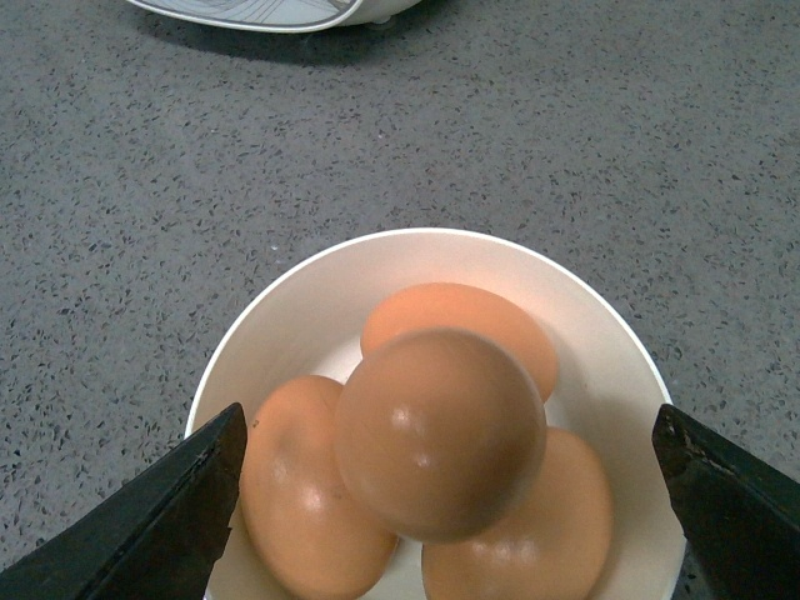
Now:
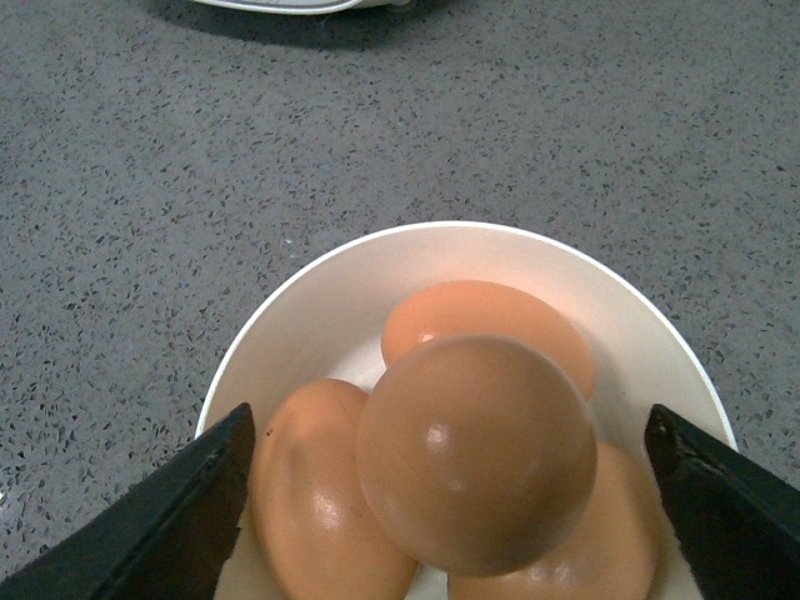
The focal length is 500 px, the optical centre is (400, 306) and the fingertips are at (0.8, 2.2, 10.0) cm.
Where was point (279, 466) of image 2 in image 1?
[265, 455]
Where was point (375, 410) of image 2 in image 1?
[349, 398]
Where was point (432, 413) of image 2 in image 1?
[400, 398]
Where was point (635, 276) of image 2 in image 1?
[600, 279]
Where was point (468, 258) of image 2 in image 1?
[441, 262]
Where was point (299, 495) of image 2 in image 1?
[283, 481]
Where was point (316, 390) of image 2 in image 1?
[300, 385]
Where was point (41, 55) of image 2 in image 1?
[34, 70]
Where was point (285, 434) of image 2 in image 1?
[271, 425]
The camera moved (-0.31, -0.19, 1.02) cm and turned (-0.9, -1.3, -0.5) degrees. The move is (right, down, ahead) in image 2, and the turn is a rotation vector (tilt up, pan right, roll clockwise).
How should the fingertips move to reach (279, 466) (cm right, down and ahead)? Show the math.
Same point in image 1: (265, 455)
Lens distortion: small
With the camera's turn undone = (265, 455) rotated by (0.9, 1.3, 0.5) degrees = (276, 445)
Disparity in y = 445 - 466 = -21 px
Pixels from centre = 445 - 306 = 139 px
Depth = (focal length · move down - pixels from centre · move ahead) / disparity = (500 · (-0.19) - 139 · 1.02) / (-21) = (-95 - 141.78) / (-21) = -236.78 / (-21) = 11.3 cm
Right of the camera = (x - centre x) · depth / focal length = (279 - 400) · 11.3 / 500 = -2.7 cm
Down from the camera = (y - centre y) · depth / focal length = (466 - 306) · 11.3 / 500 = 3.6 cm
Offset = (right, down, depth) - fingertips = (-2.7, 3.6, 11.3) - (0.8, 2.2, 10.0) = (-3.5, 1.4, 1.3) cm
Between the fingers? no
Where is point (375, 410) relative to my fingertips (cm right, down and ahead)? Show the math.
Same point in image 1: (349, 398)
Lens distortion: small
With the camera's turn undone = (349, 398) rotated by (0.9, 1.3, 0.5) degrees = (360, 389)
Disparity in y = 389 - 410 = -21 px
Pixels from centre = 389 - 306 = 83 px
Depth = (focal length · move down - pixels from centre · move ahead) / disparity = (500 · (-0.19) - 83 · 1.02) / (-21) = (-95 - 84.66) / (-21) = -179.66 / (-21) = 8.6 cm
Right of the camera = (x - centre x) · depth / focal length = (375 - 400) · 8.6 / 500 = -0.4 cm
Down from the camera = (y - centre y) · depth / focal length = (410 - 306) · 8.6 / 500 = 1.8 cm
Offset = (right, down, depth) - fingertips = (-0.4, 1.8, 8.6) - (0.8, 2.2, 10.0) = (-1.2, -0.4, -1.4) cm
Between the fingers? maybe
